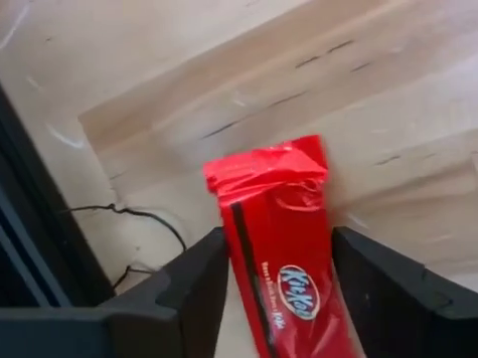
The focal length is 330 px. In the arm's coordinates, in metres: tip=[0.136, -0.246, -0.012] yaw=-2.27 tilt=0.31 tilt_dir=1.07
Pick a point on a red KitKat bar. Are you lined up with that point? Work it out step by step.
Red KitKat bar: pixel (276, 241)
Going straight down, the gripper lands at: (284, 240)
Offset right in the picture ≈ 0.002 m
Offset up in the picture ≈ 0.012 m
Picture right, in the arm's axes = (cos(yaw), sin(yaw)) = (cos(-2.27), sin(-2.27)) = (-0.644, -0.765)
Picture up, in the arm's axes = (-sin(yaw), cos(yaw)) = (0.765, -0.644)
Move = offset right × picture right + offset up × picture up = 0.002 × (-0.644, -0.765) + 0.012 × (0.765, -0.644) = (0.008, -0.009) m
New position = tip + move = (0.136, -0.246) + (0.008, -0.009) = (0.144, -0.255) m
Distance to move = √(0.008² + (-0.009)²) = 0.012 m
Lined up (within 0.02 m)? 0.012 < 0.02, so yes
